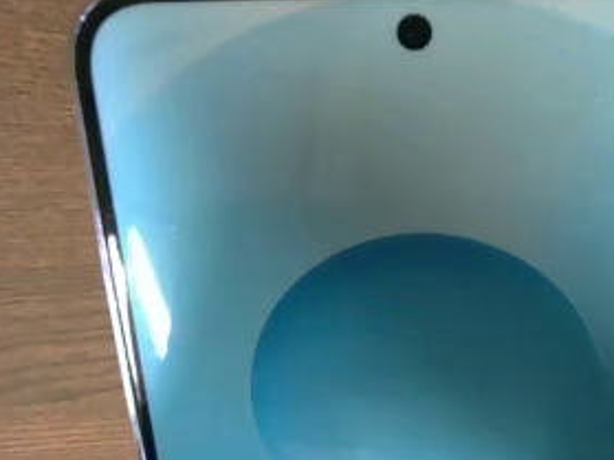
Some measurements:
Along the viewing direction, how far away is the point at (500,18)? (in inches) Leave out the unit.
2.8
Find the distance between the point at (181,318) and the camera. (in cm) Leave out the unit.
8.5
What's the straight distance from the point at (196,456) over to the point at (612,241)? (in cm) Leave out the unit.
5.5
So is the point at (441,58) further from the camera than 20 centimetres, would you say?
no
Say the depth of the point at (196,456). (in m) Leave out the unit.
0.089
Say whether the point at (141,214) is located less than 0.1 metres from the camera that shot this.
yes
